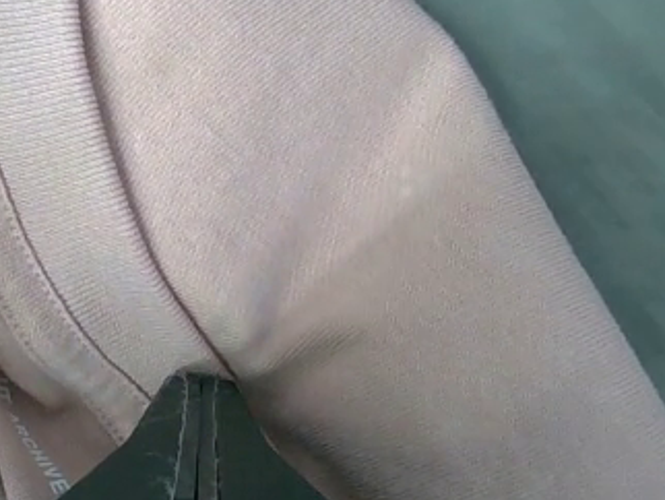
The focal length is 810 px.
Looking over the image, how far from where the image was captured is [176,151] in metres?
0.122

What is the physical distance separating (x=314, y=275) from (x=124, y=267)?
1.16 inches

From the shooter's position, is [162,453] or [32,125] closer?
[162,453]

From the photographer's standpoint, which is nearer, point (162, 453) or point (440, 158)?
point (162, 453)

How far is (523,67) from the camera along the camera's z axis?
5.50 inches

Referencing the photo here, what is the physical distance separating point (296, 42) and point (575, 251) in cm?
5.8

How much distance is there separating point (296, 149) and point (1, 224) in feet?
0.163

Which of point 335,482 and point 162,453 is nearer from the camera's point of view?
point 162,453

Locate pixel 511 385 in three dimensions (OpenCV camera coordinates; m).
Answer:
(0.026, 0.020, 0.123)

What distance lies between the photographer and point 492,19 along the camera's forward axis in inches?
5.51

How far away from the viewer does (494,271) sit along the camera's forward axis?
0.408ft

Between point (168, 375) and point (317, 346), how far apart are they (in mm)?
25

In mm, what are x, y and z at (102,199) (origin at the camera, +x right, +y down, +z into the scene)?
(-36, -8, 122)

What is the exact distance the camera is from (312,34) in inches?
4.84

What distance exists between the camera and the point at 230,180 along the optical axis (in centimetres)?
12.2

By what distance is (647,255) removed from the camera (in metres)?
0.139

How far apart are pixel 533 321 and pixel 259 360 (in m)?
0.042

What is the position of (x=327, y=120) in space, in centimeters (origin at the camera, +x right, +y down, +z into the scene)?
(-0.1, -1.9, 12.3)

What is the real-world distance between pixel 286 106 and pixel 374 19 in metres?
0.019

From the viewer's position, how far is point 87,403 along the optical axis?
13.4 centimetres

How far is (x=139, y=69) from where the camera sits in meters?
0.122
